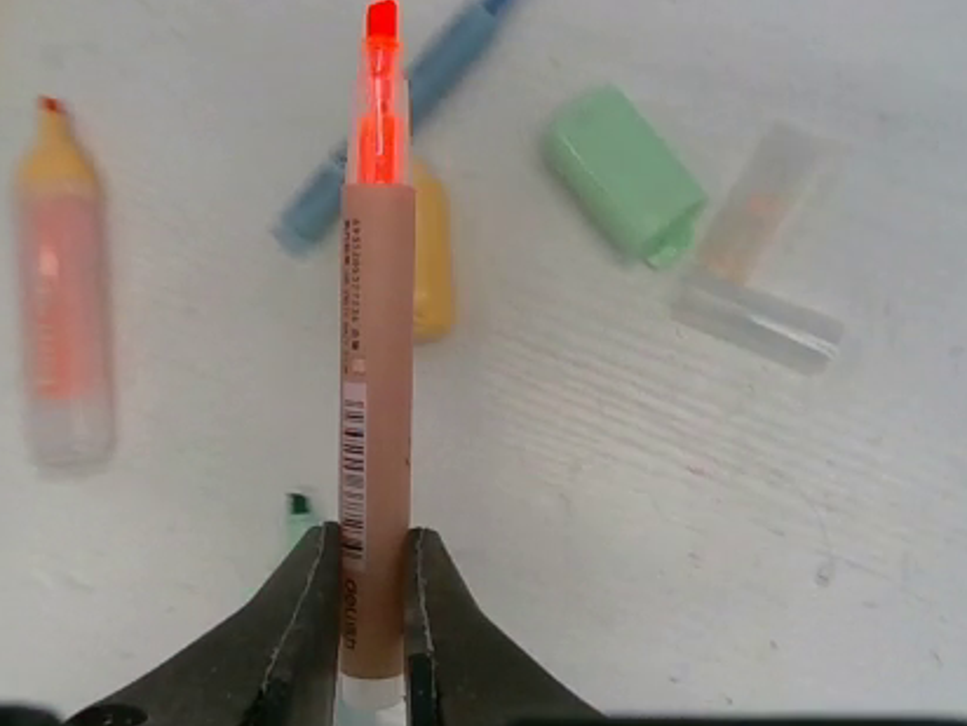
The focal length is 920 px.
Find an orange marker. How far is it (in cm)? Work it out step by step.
Pixel: (62, 224)
Edge pixels: (54, 99), (72, 463)
Size in pixels = √((72 − 54)² + (463 − 99)²) = 364 px
Actual size ≈ 10.4 cm
Depth = focal length × actual size ÷ size in pixels = 920 × 10.4 ÷ 364 = 26.3 cm
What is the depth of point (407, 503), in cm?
14.2
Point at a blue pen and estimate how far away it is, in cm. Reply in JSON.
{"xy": [456, 48], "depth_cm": 24.0}
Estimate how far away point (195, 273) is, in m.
0.256
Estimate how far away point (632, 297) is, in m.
0.237
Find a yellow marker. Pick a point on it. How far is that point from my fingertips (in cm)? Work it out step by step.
Where the fingertips would meet: pixel (374, 553), depth ≈ 14.9 cm
Yellow marker: pixel (437, 254), depth ≈ 23.0 cm
Ahead = object depth − fingertip depth = 23.0 − 14.9 = 8.1 cm
Right of the fingertips ≈ 1.2 cm
Down from the fingertips ≈ -6.5 cm
Distance = √(ahead² + right² + down²) = √(8.1² + 1.2² + (-6.5)²) = 10.5 cm
